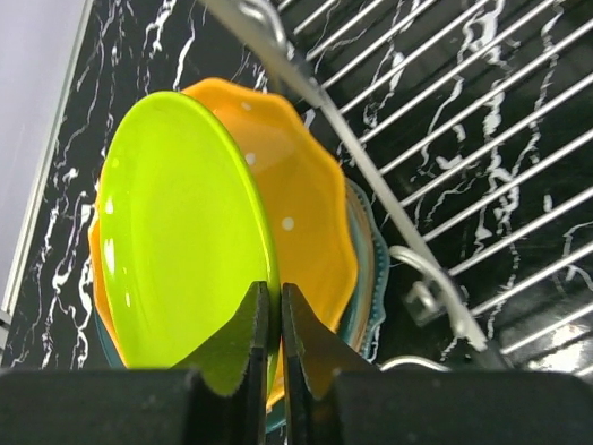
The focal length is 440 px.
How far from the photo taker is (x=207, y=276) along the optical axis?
193 mm

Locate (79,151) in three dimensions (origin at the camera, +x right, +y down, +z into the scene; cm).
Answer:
(-22.2, -7.3, 44.7)

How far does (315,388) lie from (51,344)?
0.456 metres

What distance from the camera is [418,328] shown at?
0.287 meters

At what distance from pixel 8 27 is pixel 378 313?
49.9cm

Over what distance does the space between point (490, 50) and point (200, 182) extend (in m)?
0.216

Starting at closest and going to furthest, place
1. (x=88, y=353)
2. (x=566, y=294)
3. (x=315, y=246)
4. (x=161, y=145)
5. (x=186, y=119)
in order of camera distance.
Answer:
(x=186, y=119), (x=161, y=145), (x=315, y=246), (x=566, y=294), (x=88, y=353)

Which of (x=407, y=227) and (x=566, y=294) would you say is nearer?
(x=407, y=227)

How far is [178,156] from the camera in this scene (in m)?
0.193

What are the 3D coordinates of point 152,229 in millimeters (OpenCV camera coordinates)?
(-73, 3, 221)

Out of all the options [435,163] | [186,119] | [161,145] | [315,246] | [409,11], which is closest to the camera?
[186,119]

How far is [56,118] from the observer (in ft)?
1.563

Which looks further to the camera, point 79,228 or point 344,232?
point 79,228

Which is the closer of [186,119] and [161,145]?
[186,119]

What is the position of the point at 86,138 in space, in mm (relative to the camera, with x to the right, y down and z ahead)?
(-214, -85, 445)

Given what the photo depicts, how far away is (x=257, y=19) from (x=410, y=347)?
0.700ft

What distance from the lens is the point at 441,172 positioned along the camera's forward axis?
0.294m

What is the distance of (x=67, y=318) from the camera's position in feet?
1.398

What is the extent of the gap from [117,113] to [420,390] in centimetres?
45.4

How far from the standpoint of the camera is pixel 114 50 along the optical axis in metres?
0.443

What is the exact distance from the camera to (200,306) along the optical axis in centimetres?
19.8

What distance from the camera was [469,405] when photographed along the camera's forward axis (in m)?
0.032

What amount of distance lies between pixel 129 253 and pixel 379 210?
166mm
